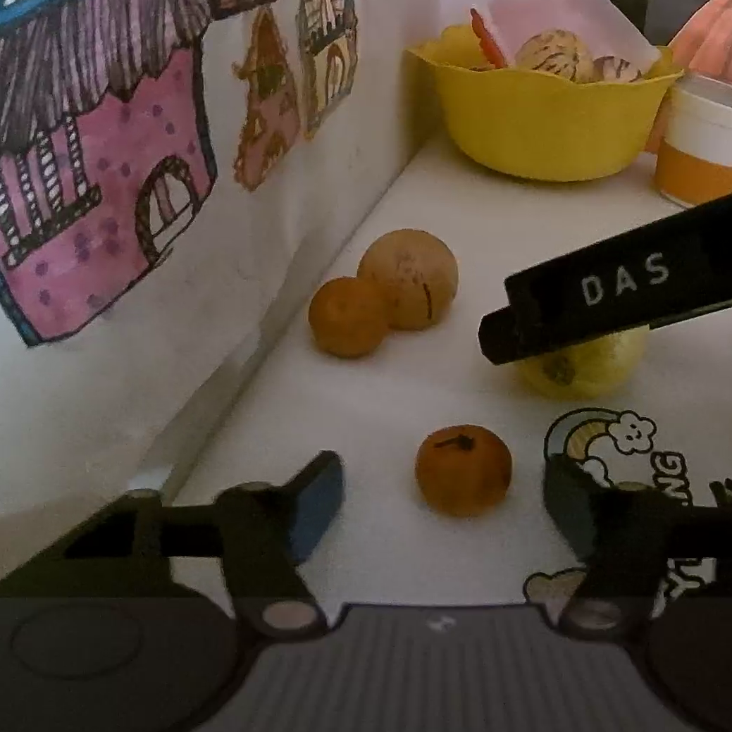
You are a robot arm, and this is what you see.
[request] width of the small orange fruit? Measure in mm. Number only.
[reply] 30
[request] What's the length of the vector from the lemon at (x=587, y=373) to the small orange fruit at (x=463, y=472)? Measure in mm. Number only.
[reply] 58
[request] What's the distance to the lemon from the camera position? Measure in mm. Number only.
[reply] 176
